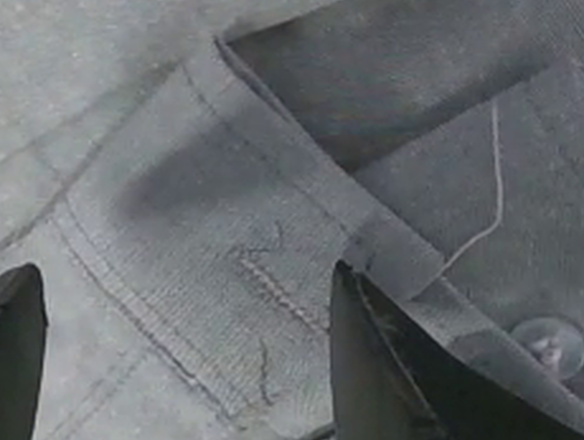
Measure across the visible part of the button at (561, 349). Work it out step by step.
Real span ≈ 1.2 cm
Edge pixels: (531, 318), (583, 371)
Span in the image = √((583 − 531)² + (371 − 318)²) = 74 px
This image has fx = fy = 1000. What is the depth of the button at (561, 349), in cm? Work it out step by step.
Distance = focal length × real span / span in the image = 1000 × 1.2 / 74 = 16.2 cm
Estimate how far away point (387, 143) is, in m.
0.15
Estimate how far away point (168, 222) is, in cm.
17.0
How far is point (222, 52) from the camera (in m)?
0.15
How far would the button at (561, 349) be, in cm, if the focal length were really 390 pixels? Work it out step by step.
Distance = focal length × real span / span in the image = 390 × 1.2 / 74 = 6.3 cm
